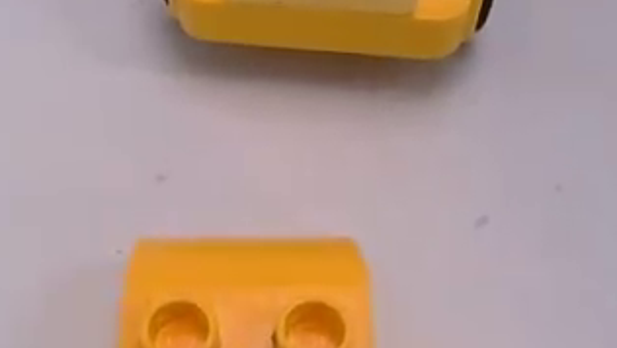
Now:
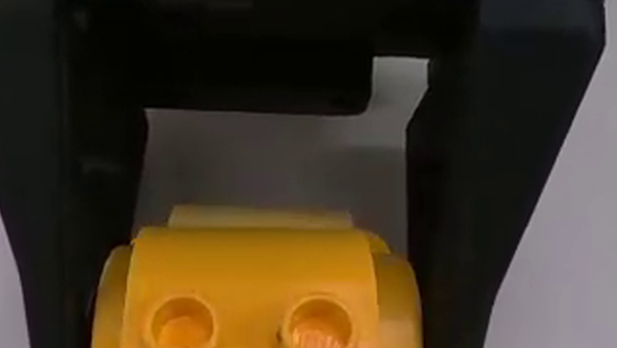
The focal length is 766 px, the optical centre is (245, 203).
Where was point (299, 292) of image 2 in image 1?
moved
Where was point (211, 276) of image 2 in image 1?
moved
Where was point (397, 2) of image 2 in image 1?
out of view
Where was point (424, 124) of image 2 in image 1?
moved
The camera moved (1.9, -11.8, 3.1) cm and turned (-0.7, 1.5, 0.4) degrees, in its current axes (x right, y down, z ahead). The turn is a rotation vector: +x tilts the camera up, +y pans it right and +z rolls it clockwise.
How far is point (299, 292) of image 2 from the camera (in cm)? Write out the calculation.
Same point in image 1: it moved, so can't triangulate
Depth by eye ≈ 9.8 cm
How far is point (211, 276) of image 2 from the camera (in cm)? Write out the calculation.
Same point in image 1: it moved, so can't triangulate
Depth by eye ≈ 9.9 cm
